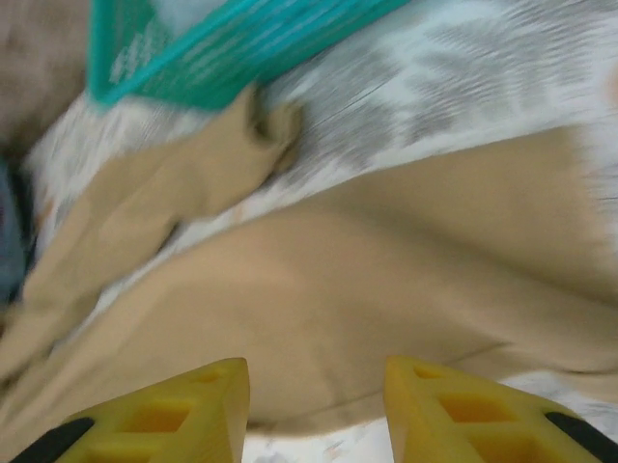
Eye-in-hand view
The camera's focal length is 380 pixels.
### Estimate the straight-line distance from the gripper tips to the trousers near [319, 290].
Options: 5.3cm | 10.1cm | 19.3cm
19.3cm

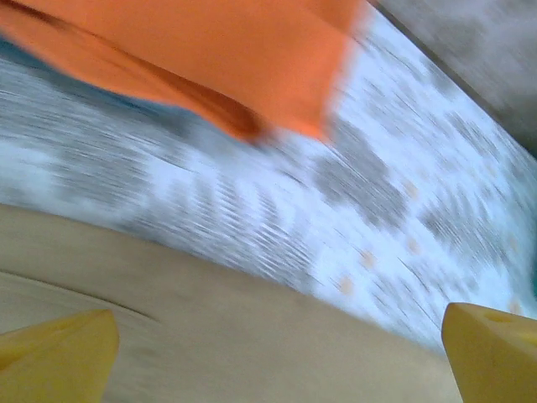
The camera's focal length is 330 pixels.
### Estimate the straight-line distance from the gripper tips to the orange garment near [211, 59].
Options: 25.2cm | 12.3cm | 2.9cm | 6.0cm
12.3cm

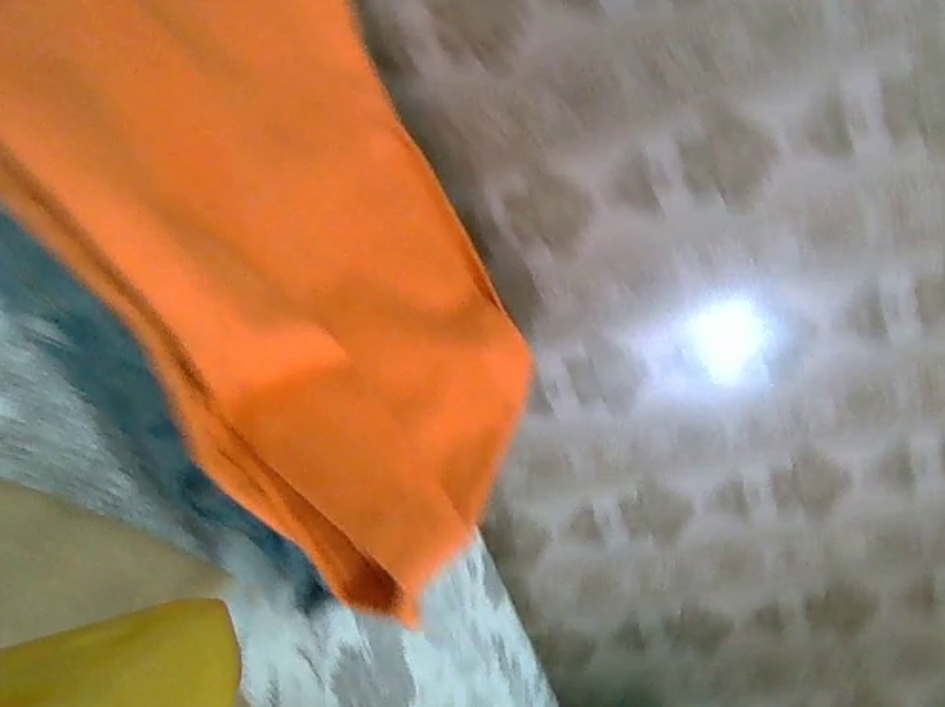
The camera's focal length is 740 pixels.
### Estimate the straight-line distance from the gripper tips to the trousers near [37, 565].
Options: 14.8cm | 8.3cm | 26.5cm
26.5cm

